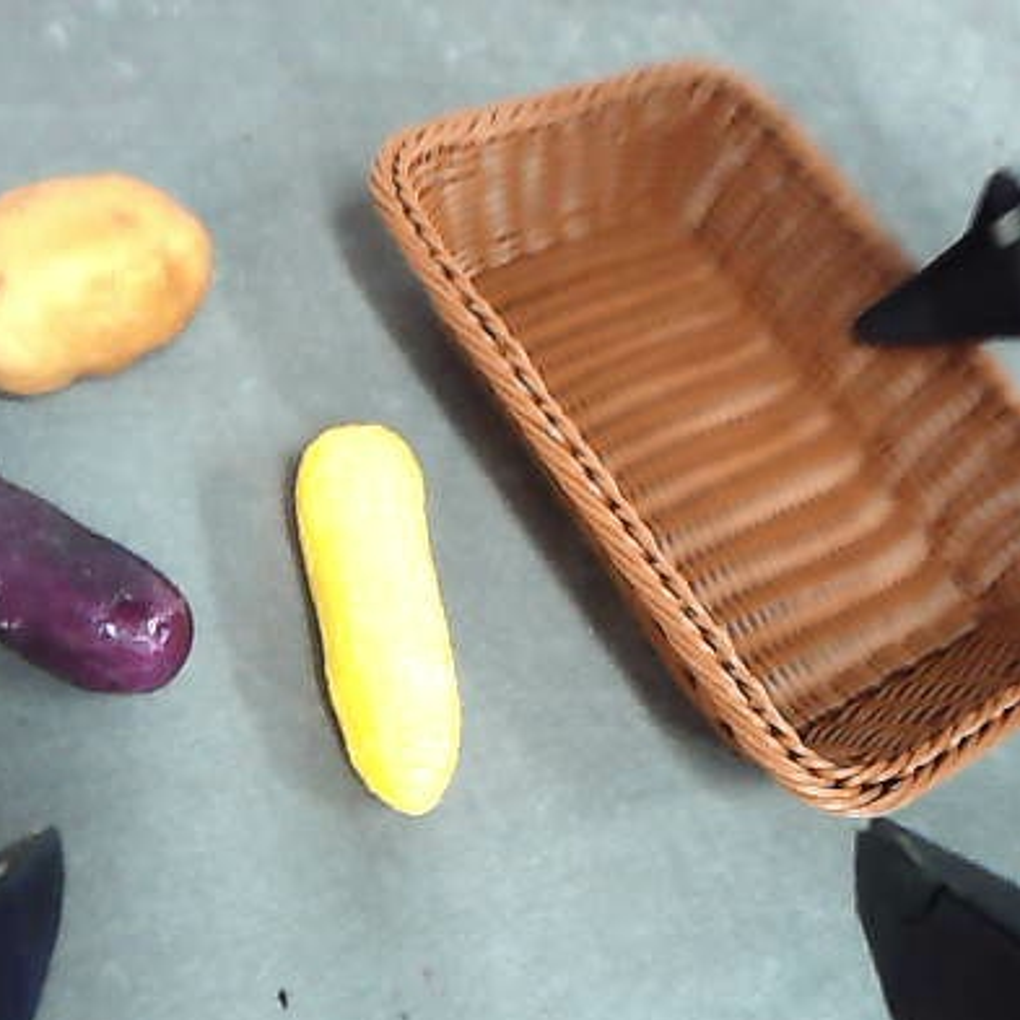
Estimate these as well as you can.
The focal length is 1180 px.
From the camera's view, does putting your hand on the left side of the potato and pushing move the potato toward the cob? yes
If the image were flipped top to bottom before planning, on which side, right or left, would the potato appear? left
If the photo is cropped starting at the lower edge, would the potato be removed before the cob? no
